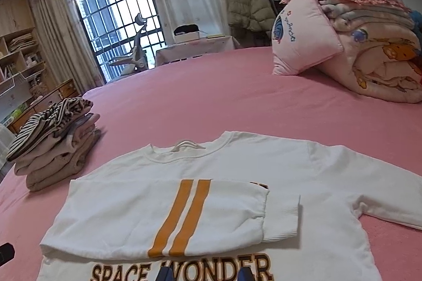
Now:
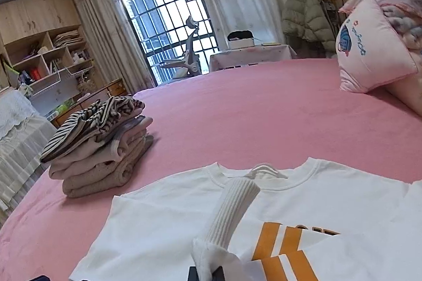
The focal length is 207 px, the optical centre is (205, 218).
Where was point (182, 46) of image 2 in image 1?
[130, 43]
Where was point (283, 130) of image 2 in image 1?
[208, 113]
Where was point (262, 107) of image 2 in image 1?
[194, 95]
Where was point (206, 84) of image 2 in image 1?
[148, 80]
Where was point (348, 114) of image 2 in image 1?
[272, 94]
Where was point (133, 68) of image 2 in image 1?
[83, 68]
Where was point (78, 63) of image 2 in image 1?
[31, 66]
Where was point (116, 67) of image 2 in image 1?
[67, 68]
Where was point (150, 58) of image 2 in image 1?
[99, 56]
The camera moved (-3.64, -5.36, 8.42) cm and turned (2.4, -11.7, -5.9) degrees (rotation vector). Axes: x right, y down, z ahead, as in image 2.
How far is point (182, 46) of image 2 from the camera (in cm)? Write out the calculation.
Same point in image 1: (130, 43)
Lens distortion: too large to triangulate
Depth by eye ≈ 181.2 cm
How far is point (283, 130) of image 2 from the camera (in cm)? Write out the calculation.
Same point in image 1: (208, 113)
Lens distortion: too large to triangulate
Depth by eye ≈ 40.8 cm
